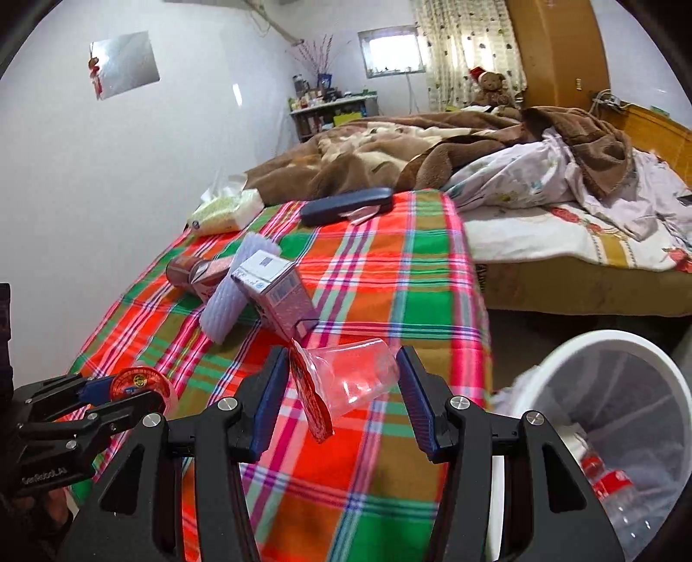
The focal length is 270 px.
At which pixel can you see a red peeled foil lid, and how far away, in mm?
(313, 398), 106 mm

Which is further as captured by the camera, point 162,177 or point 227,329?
point 162,177

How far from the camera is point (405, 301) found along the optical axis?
0.241 m

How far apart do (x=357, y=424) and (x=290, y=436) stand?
4.8 cm

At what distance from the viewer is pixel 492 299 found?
1.677 ft

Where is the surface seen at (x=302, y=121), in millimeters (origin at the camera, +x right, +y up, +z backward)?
(-337, 1528, -2106)

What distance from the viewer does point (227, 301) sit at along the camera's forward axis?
23.3 centimetres

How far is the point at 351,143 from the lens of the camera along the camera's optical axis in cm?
91.6

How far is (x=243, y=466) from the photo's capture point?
150mm

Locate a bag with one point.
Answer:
(605, 389)

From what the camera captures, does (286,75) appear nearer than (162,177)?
No

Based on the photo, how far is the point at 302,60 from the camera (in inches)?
74.22

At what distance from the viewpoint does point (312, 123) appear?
2.110 meters

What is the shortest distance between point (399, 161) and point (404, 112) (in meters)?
1.976

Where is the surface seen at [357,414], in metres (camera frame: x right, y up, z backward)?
(0.013, -0.089, -0.170)

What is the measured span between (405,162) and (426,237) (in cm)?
45.8

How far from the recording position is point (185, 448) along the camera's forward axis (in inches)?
2.39

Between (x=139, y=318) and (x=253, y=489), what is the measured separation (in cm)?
32.1
